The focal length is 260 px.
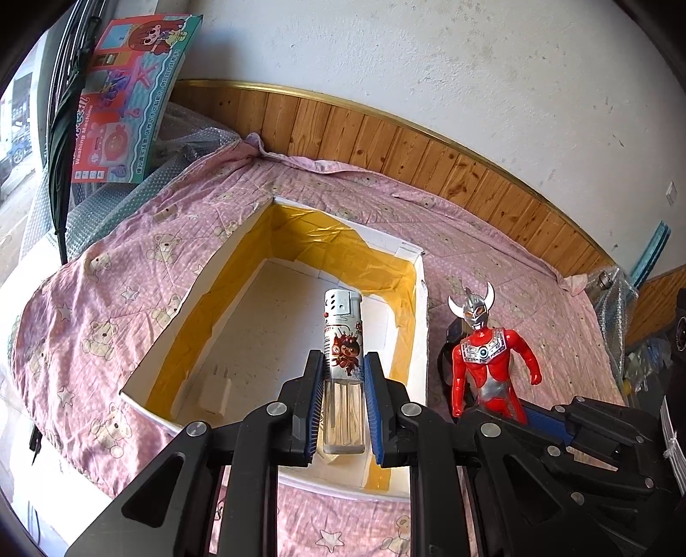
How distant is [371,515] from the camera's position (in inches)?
8.20

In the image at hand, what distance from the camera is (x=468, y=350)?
0.108 m

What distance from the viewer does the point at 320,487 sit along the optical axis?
13.2 centimetres

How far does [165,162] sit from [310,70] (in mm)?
446

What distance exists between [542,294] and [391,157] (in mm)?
618

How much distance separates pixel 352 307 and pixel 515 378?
44.3 cm

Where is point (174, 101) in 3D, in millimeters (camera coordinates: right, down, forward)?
(-555, -621, 562)

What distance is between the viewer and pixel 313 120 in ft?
1.998

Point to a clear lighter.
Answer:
[343, 339]

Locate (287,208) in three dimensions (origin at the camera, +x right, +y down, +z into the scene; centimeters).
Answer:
(-7.6, -11.3, 34.9)

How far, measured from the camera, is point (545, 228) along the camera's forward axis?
677mm

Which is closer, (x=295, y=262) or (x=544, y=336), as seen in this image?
(x=295, y=262)

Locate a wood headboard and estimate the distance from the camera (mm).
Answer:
[386, 142], 626 mm

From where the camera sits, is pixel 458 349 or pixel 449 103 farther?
pixel 449 103

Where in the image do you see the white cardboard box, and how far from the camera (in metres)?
[141, 373], 0.152 metres

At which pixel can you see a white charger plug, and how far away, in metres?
[211, 392], 0.242 metres

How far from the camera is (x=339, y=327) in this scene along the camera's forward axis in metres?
0.127

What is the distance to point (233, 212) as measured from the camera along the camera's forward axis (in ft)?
1.493

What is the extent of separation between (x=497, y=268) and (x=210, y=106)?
0.981 m

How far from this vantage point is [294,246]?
39.5 cm

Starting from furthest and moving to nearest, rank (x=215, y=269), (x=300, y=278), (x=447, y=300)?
(x=447, y=300) → (x=300, y=278) → (x=215, y=269)
